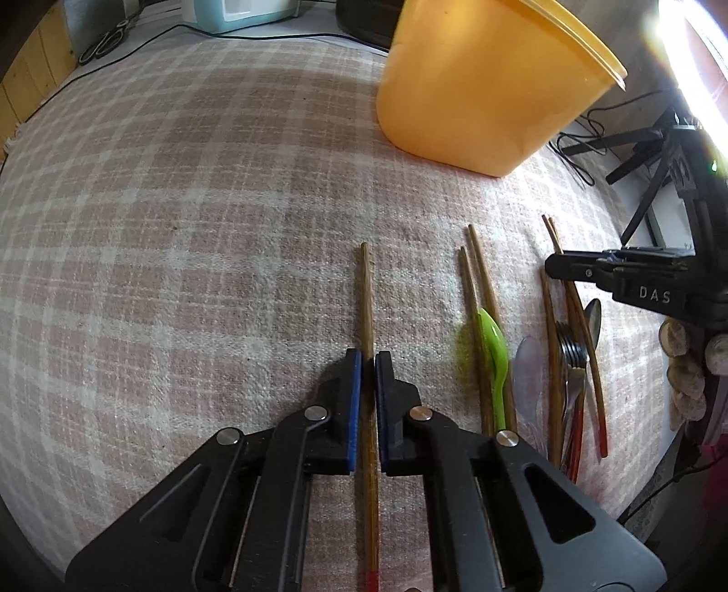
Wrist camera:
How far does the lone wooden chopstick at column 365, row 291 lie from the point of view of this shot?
138 mm

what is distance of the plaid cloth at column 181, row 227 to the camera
122 mm

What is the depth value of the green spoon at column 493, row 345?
134 mm

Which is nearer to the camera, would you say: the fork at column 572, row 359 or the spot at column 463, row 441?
the spot at column 463, row 441

